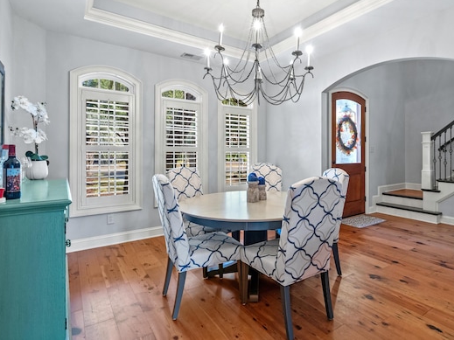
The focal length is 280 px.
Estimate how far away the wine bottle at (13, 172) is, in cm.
144.1
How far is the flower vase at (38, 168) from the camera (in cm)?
237.3
